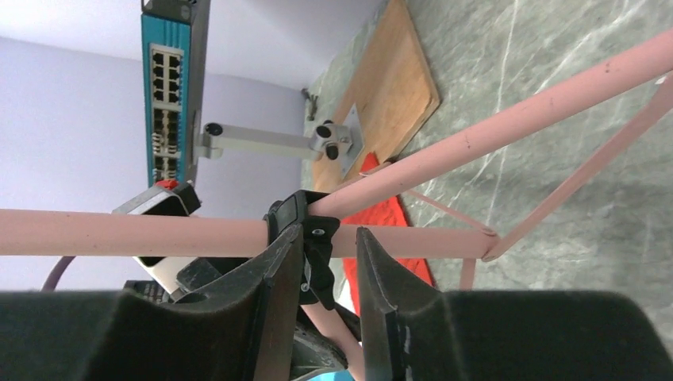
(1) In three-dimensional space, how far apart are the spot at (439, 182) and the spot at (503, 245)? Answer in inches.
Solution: 7.2
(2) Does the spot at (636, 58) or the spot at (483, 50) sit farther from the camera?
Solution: spot at (483, 50)
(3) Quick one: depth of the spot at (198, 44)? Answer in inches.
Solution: 15.6
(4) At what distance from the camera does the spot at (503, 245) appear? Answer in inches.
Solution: 8.5
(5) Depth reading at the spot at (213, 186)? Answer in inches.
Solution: 36.0
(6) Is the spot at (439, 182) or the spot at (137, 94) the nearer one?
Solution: spot at (439, 182)
